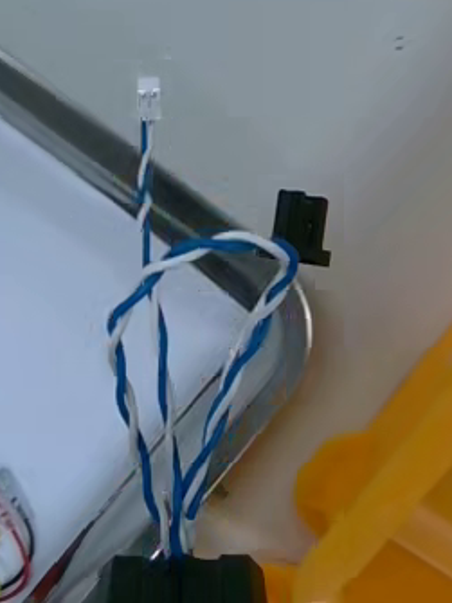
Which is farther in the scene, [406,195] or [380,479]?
[406,195]

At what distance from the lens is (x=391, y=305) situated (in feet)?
0.929

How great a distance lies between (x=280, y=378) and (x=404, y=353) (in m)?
0.060

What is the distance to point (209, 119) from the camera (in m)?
0.261

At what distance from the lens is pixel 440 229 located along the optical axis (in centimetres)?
27.5

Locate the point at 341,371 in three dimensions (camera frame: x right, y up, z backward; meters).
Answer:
(0.046, -0.027, -0.291)

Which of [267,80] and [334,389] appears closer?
[267,80]

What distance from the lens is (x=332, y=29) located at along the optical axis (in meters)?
0.253

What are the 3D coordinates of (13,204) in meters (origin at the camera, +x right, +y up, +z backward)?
(-0.081, 0.037, -0.265)

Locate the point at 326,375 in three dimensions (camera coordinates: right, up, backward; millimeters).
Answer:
(40, -29, -291)

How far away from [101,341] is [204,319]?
0.136 ft

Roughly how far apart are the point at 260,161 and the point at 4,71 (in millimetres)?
98

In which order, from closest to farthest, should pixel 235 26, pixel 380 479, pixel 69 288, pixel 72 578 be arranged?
pixel 380 479, pixel 235 26, pixel 69 288, pixel 72 578

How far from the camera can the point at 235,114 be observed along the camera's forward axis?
0.856ft

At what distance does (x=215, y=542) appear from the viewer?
31.1 cm

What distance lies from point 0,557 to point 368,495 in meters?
0.167

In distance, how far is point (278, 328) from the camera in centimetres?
26.0

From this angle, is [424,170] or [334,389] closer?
[424,170]

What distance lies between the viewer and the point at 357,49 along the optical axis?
0.255 metres

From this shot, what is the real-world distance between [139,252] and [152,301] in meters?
0.019

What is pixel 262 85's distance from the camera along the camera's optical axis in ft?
0.847

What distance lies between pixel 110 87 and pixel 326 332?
0.126 m

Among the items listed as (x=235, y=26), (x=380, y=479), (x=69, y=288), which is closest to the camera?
(x=380, y=479)
